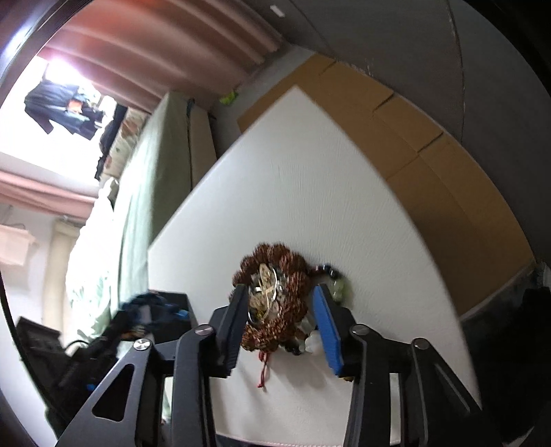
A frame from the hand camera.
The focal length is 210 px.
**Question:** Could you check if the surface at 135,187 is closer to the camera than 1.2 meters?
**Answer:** yep

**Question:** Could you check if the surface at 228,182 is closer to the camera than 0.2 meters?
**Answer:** nope

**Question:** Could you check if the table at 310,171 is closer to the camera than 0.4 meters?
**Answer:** yep

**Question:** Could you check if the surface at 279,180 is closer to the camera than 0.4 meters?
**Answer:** yep

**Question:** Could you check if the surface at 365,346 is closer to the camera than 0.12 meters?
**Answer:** yep

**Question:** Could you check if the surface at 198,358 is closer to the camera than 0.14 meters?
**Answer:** yep

